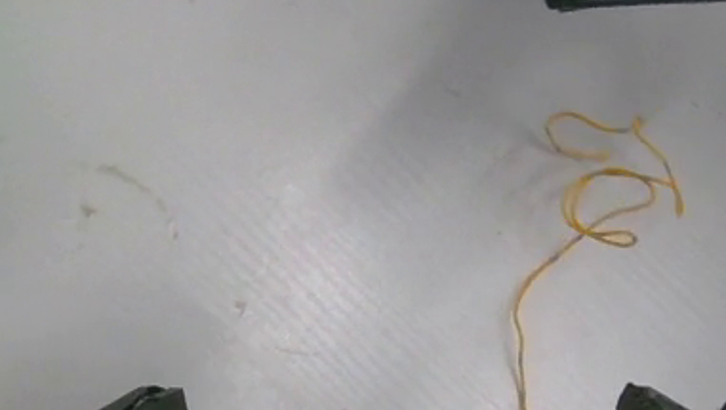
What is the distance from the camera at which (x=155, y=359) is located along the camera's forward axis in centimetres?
28.4

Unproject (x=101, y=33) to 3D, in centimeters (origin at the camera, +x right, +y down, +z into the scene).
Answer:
(-9.1, -5.9, 30.3)

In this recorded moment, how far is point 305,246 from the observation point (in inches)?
11.95

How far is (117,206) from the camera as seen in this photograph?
292 mm

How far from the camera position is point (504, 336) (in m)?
0.31

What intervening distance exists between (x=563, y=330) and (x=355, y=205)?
0.10m

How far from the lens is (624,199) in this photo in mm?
337

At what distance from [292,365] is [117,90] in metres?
0.11

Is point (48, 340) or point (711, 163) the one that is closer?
point (48, 340)

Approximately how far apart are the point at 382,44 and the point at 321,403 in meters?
0.14

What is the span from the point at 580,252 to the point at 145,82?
0.18m

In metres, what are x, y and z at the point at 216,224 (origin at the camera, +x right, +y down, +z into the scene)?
(-0.052, 0.007, 0.298)

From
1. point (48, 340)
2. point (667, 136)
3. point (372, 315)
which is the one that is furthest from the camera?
point (667, 136)

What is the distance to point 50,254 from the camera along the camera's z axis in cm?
28.3

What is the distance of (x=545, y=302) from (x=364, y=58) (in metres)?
0.12

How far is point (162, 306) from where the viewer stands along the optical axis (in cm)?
28.8

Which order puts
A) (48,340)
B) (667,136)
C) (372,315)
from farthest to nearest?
1. (667,136)
2. (372,315)
3. (48,340)

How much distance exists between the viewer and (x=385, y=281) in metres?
0.31

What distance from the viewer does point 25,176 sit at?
28.7 centimetres

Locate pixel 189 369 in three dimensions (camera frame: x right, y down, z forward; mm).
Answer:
(-60, 57, 285)

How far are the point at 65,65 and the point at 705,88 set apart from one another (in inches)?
10.07

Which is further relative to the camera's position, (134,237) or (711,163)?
(711,163)

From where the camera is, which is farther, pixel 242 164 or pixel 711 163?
pixel 711 163
